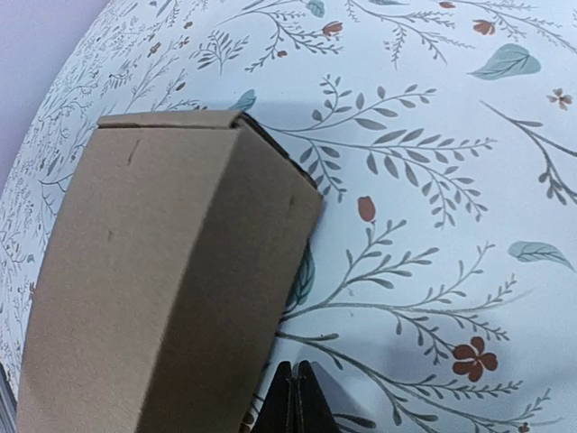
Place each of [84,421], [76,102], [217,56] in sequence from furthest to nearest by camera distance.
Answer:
[76,102], [217,56], [84,421]

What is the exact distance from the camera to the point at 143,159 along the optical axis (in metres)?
0.09

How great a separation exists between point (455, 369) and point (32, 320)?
0.17 m

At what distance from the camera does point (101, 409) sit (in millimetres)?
65

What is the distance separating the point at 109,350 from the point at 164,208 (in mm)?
46

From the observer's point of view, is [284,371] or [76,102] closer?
[284,371]

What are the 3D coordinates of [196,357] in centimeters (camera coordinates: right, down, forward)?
(-2.6, 4.0, 7.7)

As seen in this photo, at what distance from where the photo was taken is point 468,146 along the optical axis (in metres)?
0.10

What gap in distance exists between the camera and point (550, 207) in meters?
0.08

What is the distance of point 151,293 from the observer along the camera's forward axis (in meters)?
0.07

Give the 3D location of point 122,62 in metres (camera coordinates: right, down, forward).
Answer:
(-0.172, -0.156, 0.256)

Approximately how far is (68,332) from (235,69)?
0.15 meters

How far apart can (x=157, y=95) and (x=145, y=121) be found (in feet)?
0.39

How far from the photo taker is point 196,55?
0.619ft

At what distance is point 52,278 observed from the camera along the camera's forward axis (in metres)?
0.10

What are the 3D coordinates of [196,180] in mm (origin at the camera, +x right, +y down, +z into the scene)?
(-25, -9, 79)

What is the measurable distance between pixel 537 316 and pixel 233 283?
0.308ft

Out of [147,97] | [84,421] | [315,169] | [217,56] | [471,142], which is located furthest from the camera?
[147,97]

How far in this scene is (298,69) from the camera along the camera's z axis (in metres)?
0.14

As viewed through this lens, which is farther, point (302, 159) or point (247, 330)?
point (302, 159)

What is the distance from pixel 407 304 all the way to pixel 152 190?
0.279 ft

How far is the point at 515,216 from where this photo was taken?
0.08 meters

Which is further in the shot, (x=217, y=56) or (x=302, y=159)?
(x=217, y=56)
